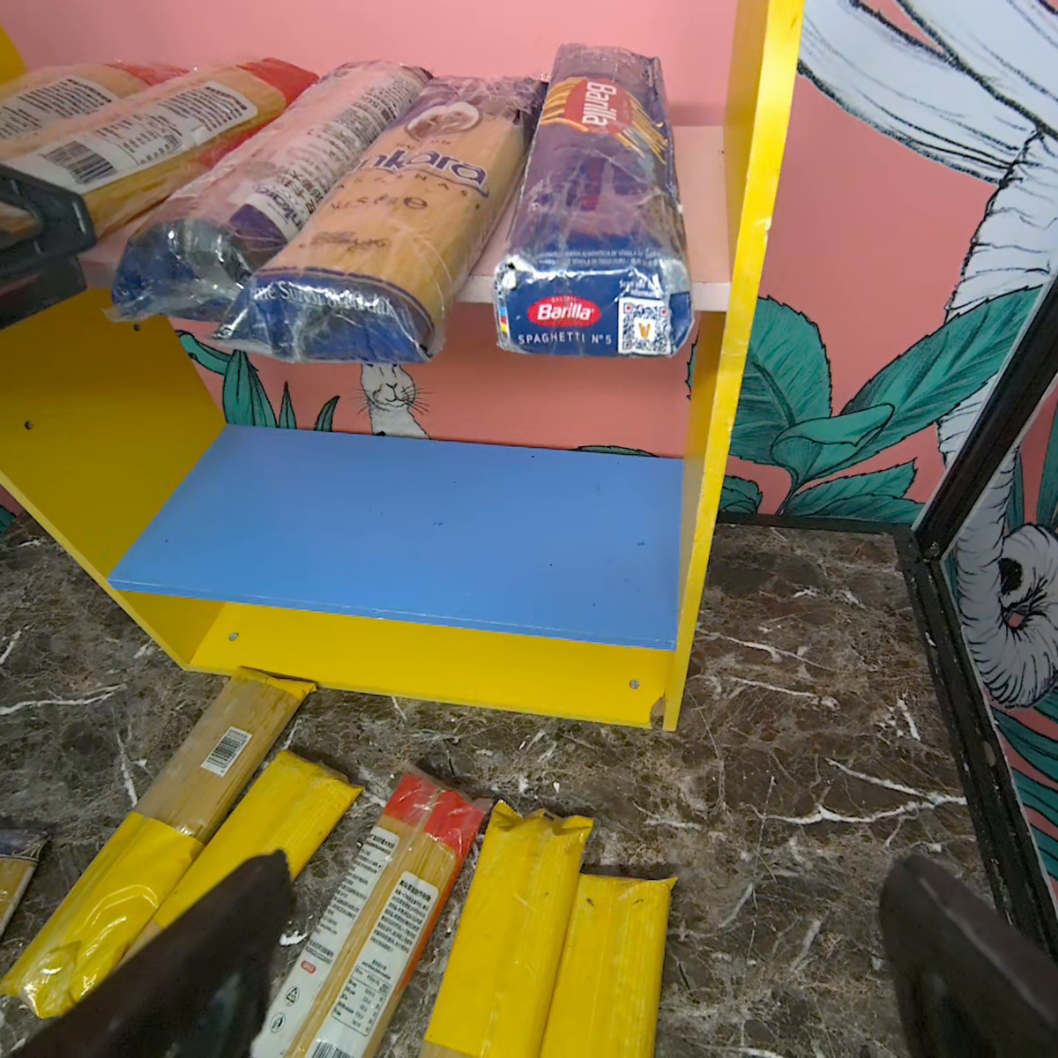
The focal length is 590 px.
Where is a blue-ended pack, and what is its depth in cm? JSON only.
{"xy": [592, 277], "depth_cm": 20.6}
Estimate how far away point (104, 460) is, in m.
0.496
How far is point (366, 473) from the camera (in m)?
0.585
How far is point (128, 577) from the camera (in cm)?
51.0
